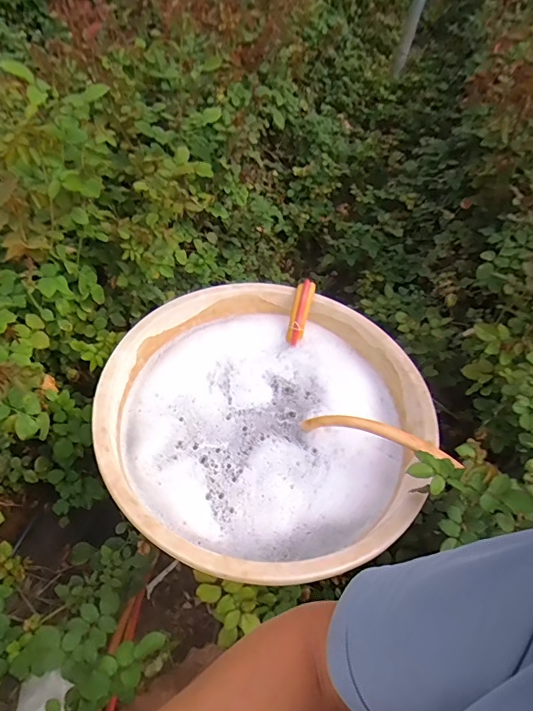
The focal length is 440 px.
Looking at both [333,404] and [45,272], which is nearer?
[45,272]

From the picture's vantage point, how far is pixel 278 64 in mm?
2217

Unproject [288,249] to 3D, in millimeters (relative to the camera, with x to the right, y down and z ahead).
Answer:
(106, -531, 2312)

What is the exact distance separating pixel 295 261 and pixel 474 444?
1.799m

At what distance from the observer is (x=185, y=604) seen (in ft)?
4.086

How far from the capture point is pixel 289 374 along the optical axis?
46.25 inches

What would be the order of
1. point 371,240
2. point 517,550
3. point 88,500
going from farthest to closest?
point 371,240, point 88,500, point 517,550

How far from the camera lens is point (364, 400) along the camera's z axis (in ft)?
3.745

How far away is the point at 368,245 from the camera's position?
6.859 ft

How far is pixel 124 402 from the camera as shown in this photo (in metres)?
1.043

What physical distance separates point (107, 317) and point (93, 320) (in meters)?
0.061

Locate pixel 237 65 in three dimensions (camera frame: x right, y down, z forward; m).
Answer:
(-0.117, -1.099, 1.777)

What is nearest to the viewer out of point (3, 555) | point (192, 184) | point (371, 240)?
point (3, 555)

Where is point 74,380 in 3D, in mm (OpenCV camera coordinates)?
(-550, 72, 1241)

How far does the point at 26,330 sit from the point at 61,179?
33.1cm

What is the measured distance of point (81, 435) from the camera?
1.107m

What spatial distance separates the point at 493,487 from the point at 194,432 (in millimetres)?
622

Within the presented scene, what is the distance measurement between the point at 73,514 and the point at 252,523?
52.8 cm

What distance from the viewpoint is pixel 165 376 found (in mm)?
1121

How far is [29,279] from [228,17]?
1704 mm

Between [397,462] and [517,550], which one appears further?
[397,462]

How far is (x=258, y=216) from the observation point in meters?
1.976
